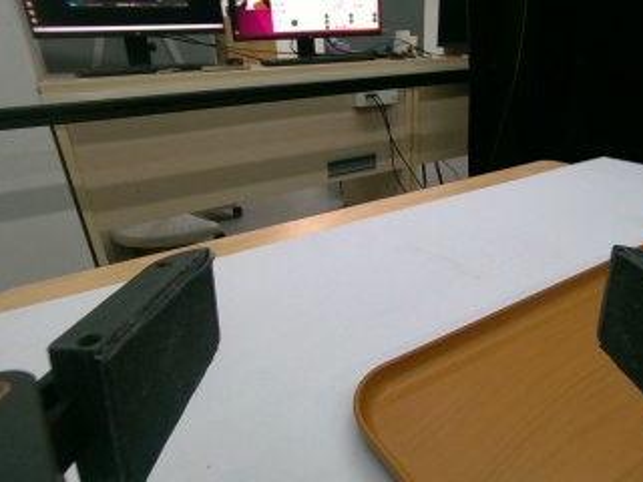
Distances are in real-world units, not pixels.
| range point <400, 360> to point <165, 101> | 0.947m |
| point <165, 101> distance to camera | 1.015m |
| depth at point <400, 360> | 0.243m |
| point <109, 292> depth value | 0.374m |
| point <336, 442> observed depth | 0.213m |
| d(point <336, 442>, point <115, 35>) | 1.677m |
